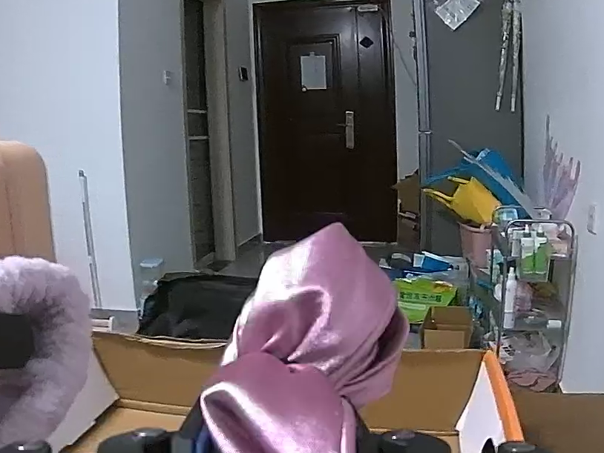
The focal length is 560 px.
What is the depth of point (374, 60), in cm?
428.9
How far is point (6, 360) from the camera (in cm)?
16.2
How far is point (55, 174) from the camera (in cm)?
275.9
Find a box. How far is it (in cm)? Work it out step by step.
Pixel: (447, 328)
Edges: (421, 328), (473, 328)
Size in the image = 473 − 421 = 52 px
Physical size ≈ 20.2 cm
Depth = focal length × physical size ÷ size in the image = 560 × 20.2 ÷ 52 = 217.5 cm
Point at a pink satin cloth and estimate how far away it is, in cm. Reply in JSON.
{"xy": [319, 334], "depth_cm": 13.6}
